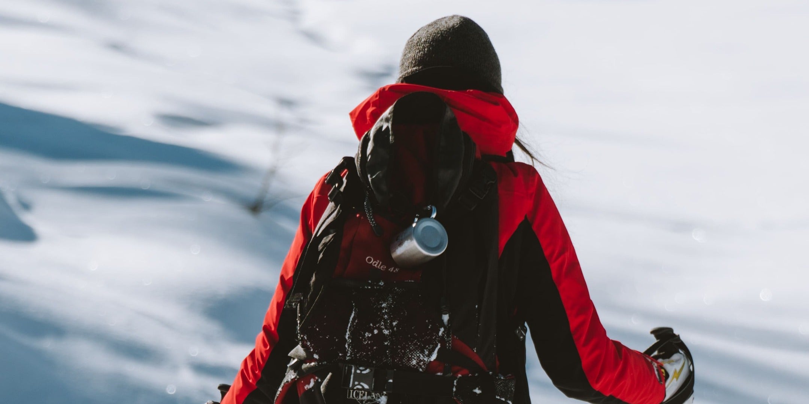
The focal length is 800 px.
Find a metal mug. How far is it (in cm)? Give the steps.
Location: (419, 241)
Edges: (396, 262), (440, 224)
Size in the image = sqrt((440 - 396)^2 + (262 - 224)^2) = 58 px
True size: about 9.8 cm
Depth = focal length * true size / size in the image = 800 * 9.8 / 58 = 135.2 cm
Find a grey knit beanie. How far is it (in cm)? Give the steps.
Location: (451, 50)
Edges: (405, 44), (497, 56)
Size in the image = sqrt((497 - 405)^2 + (56 - 44)^2) = 93 px
True size: about 19.3 cm
Depth = focal length * true size / size in the image = 800 * 19.3 / 93 = 166.0 cm
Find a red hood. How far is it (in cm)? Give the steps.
Location: (465, 107)
Edges: (360, 103), (518, 124)
Size in the image = sqrt((518 - 360)^2 + (124 - 103)^2) = 159 px
True size: about 30.3 cm
Depth = focal length * true size / size in the image = 800 * 30.3 / 159 = 152.5 cm
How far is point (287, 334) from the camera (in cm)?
161.6
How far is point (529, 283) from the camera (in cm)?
152.8
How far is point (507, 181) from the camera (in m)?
1.482
